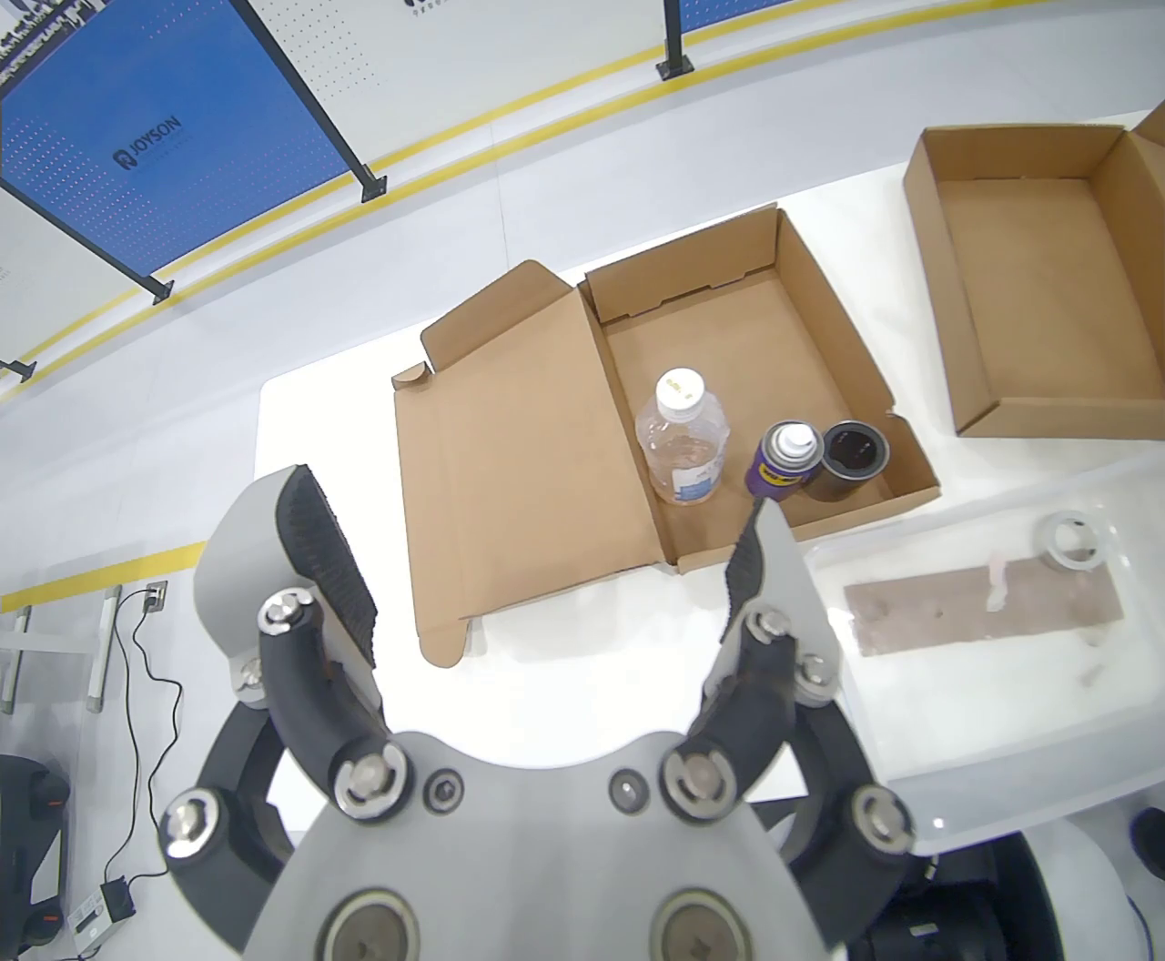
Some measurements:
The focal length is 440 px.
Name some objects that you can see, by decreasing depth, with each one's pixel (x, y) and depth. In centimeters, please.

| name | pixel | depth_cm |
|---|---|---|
| open cardboard box | [524, 476] | 44.7 |
| black open can | [856, 452] | 34.9 |
| purple spray can | [789, 453] | 32.1 |
| clear plastic bottle | [683, 433] | 29.8 |

